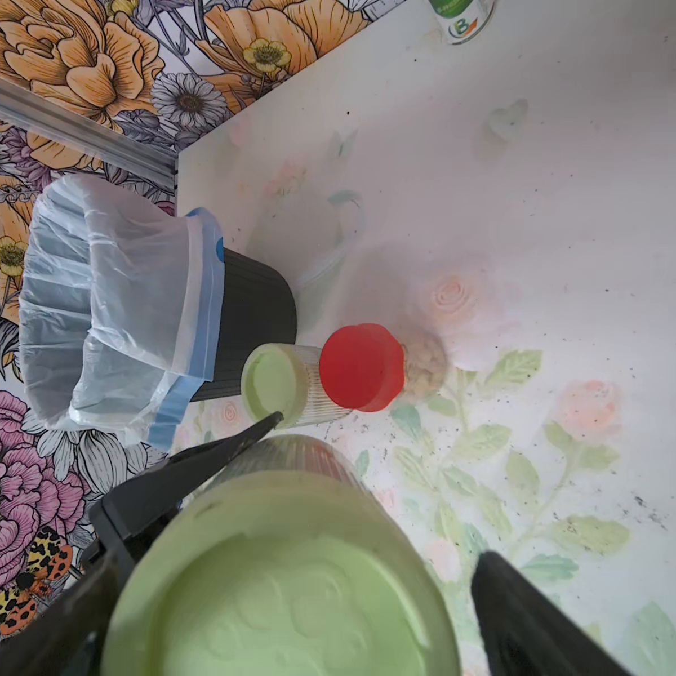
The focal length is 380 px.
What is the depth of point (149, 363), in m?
0.333
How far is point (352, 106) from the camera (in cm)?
47.6
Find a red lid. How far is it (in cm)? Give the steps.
Position in the image: (361, 360)
Endpoints: (319, 367), (403, 367)
Span in pixels = 403 - 319 = 84 px
Real span ≈ 7.1 cm
Distance = focal length × real span / span in pixels = 380 × 7.1 / 84 = 32.1 cm
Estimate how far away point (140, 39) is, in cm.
50.5
